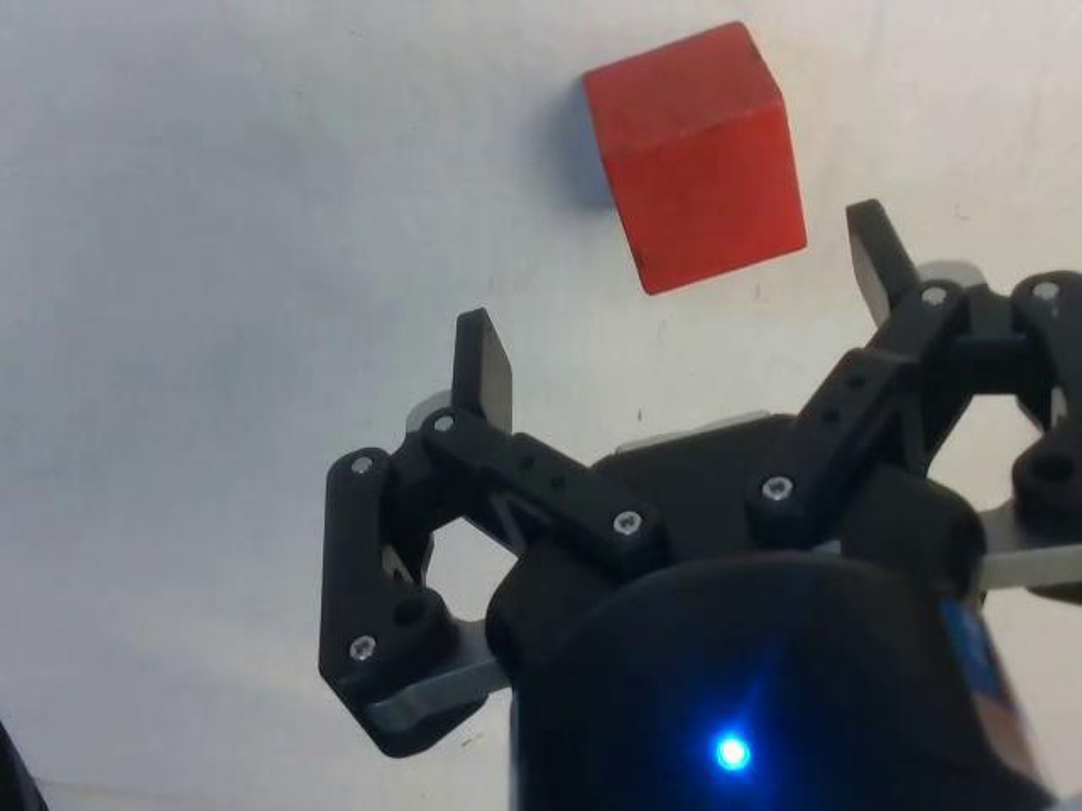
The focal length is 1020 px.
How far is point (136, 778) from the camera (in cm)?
56.0
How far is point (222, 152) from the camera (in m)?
0.32
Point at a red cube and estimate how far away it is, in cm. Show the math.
Position in the image: (688, 114)
Edges: (665, 46), (736, 268)
Apparent span = √((736 - 665)² + (268 - 46)²) = 233 px
Actual span ≈ 6.8 cm
Distance = focal length × actual span / apparent span = 1020 × 6.8 / 233 = 29.8 cm
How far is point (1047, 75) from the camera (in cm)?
32.2
